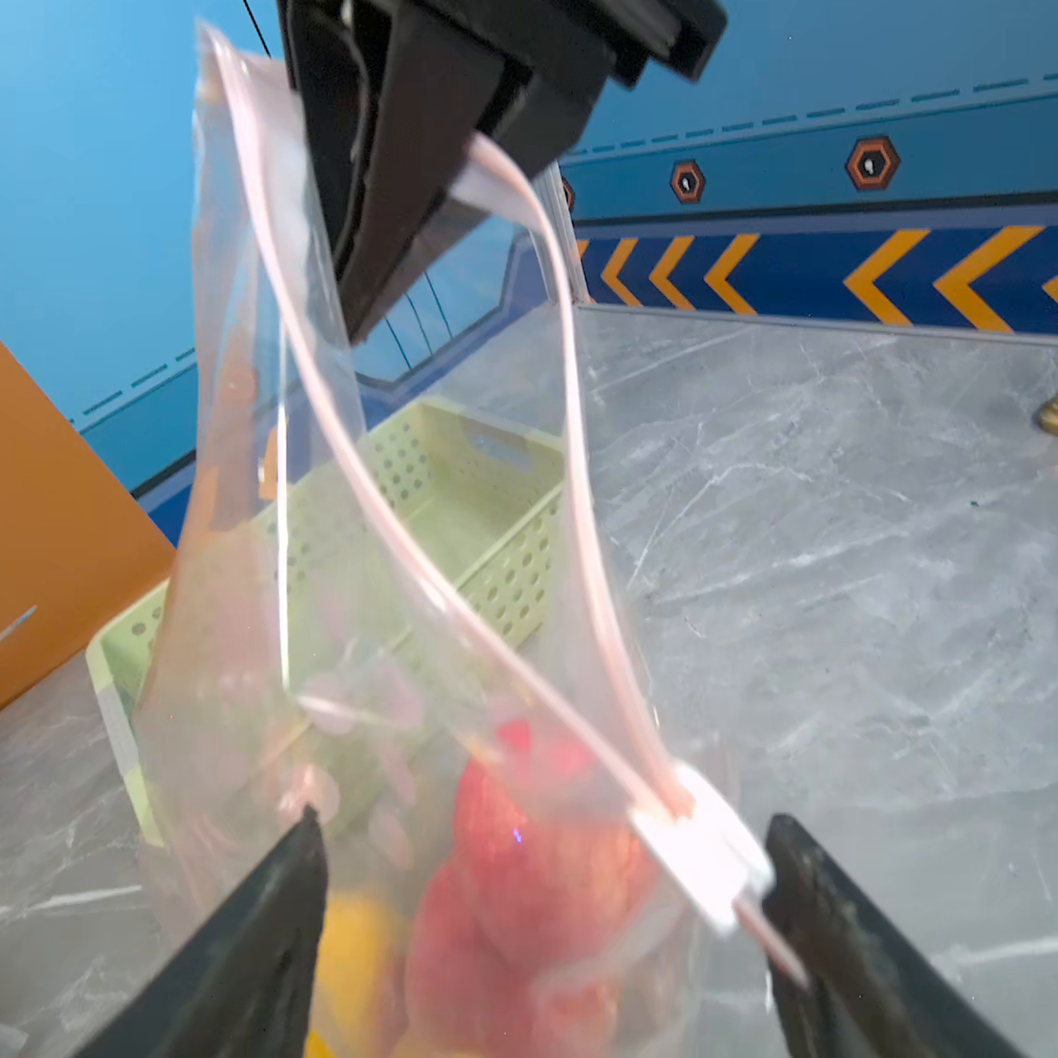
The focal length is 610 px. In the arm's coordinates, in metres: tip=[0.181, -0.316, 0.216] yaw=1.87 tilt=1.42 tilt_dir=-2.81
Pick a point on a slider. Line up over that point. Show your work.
Slider: pixel (703, 855)
Going straight down, the gripper lands: below the picture
Offset right in the picture: about 0.024 m
Offset up in the picture: about -0.007 m, ignoring height (the point only appears above the landing spot because of the viewpoint)
Picture right, in the arm's axes = (cos(yaw), sin(yaw)) = (cos(1.87), sin(1.87)) = (-0.295, 0.956)
Picture up, in the arm's axes = (-sin(yaw), cos(yaw)) = (-0.956, -0.295)
Move = offset right * picture right + offset up * picture up = 0.024 * (-0.295, 0.956) + (-0.007) * (-0.956, -0.295) = (0.000, 0.025) m
Target = tip + move = (0.181, -0.316) + (0.000, 0.025) = (0.181, -0.291) m
Distance to move = sqrt(0.000^2 + 0.025^2) = 0.025 m
Lined up to begin with (within 0.02 m)? 0.025 >= 0.02, so no
